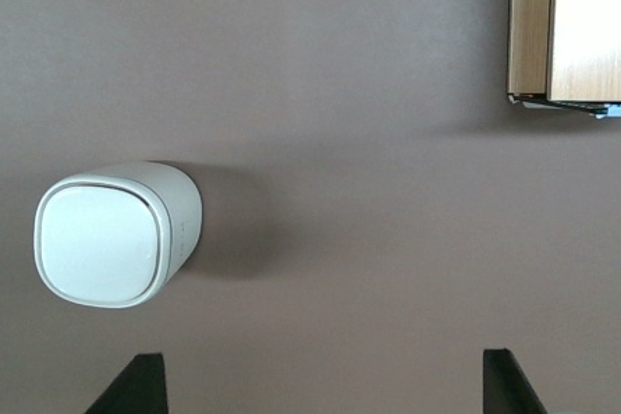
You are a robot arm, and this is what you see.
1. distance from fingertips to the lid at x=99, y=236 (centimetres)? Return JSON.
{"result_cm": 42.9}
